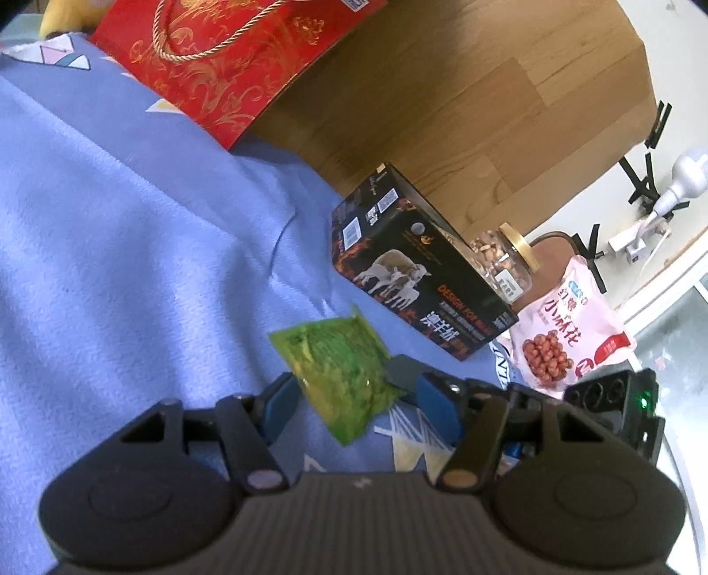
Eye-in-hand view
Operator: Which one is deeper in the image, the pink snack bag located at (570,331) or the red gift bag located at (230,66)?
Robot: The pink snack bag.
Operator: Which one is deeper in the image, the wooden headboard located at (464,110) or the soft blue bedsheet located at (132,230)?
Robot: The wooden headboard.
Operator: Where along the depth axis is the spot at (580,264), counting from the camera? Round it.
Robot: Approximately 51 cm.
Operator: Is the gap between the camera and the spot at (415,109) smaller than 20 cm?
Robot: No.
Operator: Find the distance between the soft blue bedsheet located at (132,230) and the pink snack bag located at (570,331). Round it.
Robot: Approximately 62 cm.
